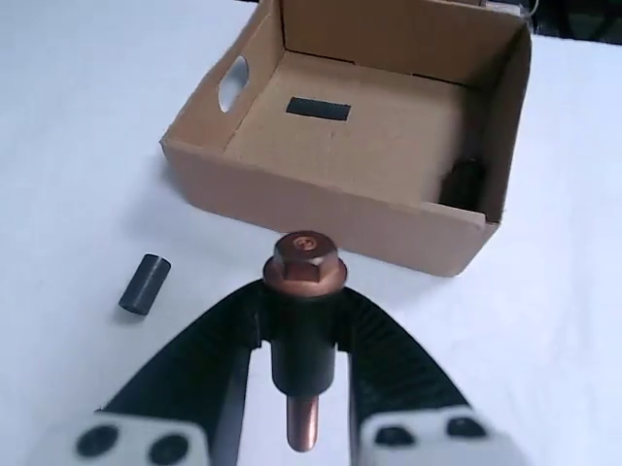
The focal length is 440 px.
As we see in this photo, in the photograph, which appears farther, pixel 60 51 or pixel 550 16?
pixel 550 16

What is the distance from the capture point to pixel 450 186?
11.96 inches

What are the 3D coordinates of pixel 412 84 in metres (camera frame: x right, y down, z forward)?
(0.078, -0.124, 0.368)

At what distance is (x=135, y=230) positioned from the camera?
29.8 cm

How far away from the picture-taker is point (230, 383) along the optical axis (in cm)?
9.1

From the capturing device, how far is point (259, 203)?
0.886ft

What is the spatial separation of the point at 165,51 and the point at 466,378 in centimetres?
37.1

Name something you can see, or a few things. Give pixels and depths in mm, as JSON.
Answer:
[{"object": "loose sleeve", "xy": [142, 283], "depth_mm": 259}, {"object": "box", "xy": [321, 208], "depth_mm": 252}, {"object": "sleeved bolt", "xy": [306, 263], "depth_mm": 114}]

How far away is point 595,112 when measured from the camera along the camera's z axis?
350mm

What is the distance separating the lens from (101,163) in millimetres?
332

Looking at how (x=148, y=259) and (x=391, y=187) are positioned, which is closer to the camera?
(x=148, y=259)

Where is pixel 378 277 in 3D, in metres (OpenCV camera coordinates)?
(0.037, 0.028, 0.275)

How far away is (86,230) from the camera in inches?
11.75

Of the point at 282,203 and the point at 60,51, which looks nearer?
the point at 282,203

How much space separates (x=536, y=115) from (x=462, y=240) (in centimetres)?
17.8

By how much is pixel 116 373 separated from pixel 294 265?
7.17 inches

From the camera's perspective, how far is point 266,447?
0.734 ft

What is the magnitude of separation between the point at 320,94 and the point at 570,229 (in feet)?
0.700
